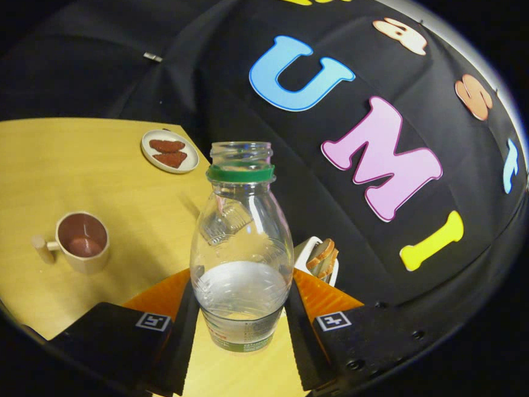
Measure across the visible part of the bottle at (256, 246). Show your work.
True size ≈ 5.5 cm
Edge pixels: (191, 246), (292, 246)
Apparent size = 292 - 191 = 101 px
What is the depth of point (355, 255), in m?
0.56
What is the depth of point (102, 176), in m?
0.41
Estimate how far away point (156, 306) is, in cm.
8.3
